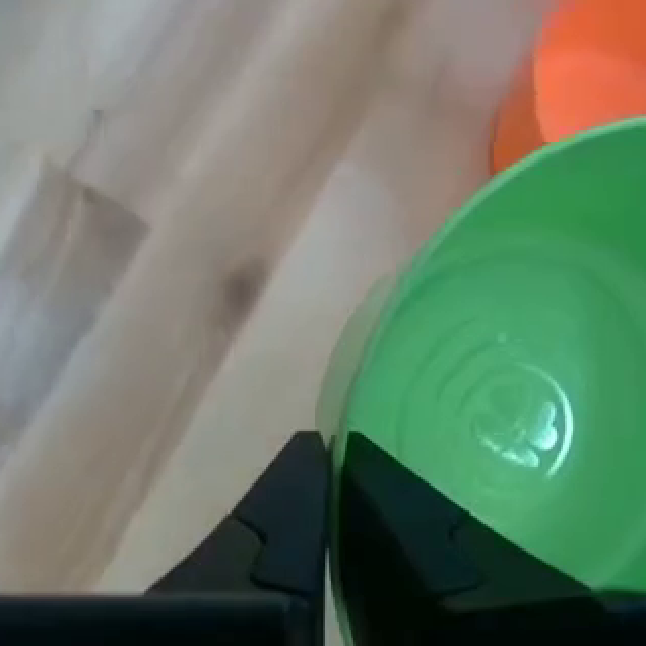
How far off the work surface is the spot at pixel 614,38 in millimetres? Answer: 18 mm
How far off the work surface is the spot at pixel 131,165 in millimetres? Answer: 0 mm
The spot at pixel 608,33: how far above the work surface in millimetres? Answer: 20 mm
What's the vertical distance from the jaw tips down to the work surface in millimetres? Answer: 111 mm
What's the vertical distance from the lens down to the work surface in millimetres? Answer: 218 mm
